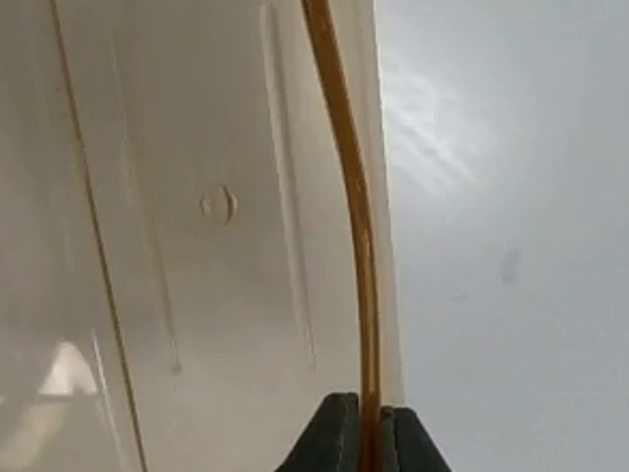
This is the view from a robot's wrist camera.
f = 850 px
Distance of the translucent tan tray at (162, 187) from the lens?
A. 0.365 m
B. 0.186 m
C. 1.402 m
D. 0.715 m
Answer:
B.
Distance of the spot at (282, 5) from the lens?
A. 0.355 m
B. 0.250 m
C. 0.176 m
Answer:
C.
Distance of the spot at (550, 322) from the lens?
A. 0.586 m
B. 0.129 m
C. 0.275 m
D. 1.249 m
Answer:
C.
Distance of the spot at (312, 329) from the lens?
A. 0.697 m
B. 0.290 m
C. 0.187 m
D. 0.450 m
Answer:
C.
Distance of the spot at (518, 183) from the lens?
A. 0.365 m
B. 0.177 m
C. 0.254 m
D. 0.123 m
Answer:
C.
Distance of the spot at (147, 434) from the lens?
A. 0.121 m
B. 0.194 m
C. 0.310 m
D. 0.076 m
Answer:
B.
